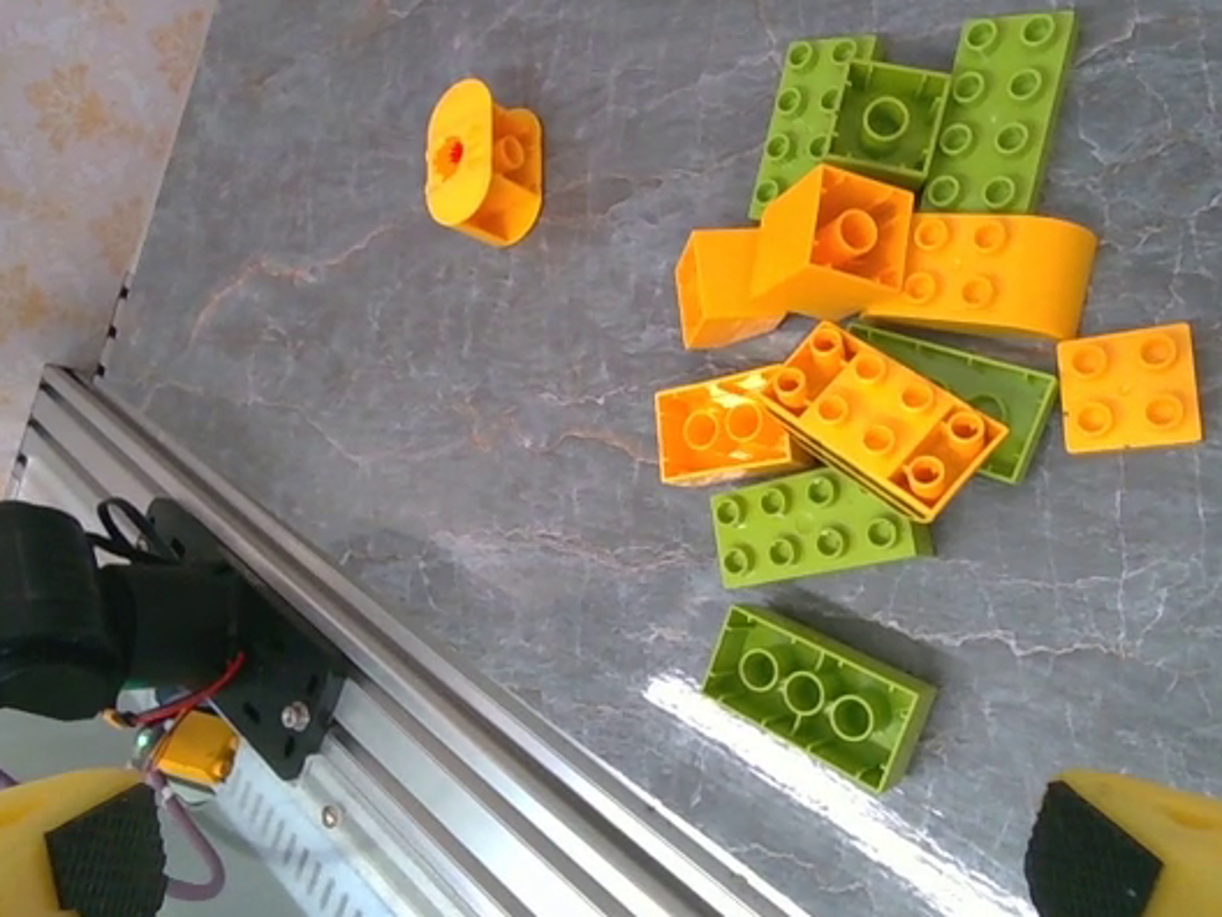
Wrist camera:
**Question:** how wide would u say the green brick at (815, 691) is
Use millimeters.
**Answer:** 34

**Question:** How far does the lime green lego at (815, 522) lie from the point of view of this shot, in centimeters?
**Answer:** 28

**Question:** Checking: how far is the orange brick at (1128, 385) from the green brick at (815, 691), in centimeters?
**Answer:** 12

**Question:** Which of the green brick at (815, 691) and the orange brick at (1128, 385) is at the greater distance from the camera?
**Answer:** green brick

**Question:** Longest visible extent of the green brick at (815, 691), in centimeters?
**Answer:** 7

